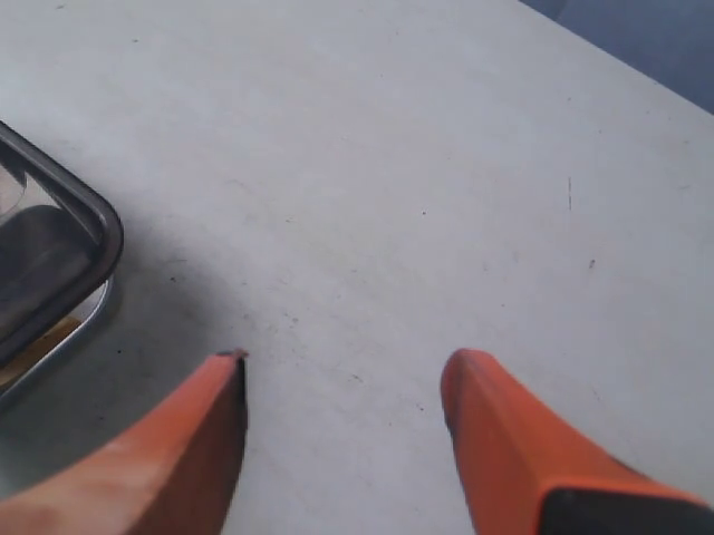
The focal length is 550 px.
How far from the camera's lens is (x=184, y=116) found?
1.368 ft

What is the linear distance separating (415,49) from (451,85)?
0.140 feet

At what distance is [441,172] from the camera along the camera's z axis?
1.400ft

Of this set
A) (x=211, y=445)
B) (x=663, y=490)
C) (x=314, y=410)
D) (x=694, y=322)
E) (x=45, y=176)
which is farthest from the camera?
(x=694, y=322)

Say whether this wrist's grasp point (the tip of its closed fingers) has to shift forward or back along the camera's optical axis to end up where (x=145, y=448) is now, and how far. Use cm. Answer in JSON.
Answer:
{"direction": "back", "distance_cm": 4.2}

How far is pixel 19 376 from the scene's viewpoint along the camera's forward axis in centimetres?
34.7

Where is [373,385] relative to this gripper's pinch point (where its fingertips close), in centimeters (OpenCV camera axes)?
(1.3, 6.5, 25.6)

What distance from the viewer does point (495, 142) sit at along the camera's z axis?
1.439 feet

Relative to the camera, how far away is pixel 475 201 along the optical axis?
42.3 centimetres

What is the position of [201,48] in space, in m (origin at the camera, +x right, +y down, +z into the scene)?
(-0.121, -0.154, 0.434)

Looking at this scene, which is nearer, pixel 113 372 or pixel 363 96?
pixel 113 372

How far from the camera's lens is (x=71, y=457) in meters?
0.345

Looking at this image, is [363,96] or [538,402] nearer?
[538,402]

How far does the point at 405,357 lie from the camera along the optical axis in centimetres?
38.4

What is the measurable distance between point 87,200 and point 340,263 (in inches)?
6.64

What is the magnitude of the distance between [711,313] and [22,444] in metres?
0.484

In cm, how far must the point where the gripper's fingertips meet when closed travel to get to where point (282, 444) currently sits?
26.4

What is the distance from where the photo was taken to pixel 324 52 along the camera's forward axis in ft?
1.461

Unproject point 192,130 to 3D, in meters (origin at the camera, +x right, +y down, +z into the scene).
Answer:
(-0.122, -0.085, 0.415)

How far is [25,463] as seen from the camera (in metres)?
0.342

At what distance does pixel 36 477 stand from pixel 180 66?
0.301 metres

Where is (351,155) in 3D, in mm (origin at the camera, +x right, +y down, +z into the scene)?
(-3, -68, 423)

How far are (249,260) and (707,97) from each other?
0.432 meters

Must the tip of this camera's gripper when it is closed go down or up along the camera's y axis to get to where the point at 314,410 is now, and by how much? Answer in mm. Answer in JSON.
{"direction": "down", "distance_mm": 79}

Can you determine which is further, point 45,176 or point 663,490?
point 45,176

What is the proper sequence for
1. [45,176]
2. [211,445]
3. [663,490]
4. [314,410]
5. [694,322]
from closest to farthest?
[663,490] → [211,445] → [45,176] → [314,410] → [694,322]

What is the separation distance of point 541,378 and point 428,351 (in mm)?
82
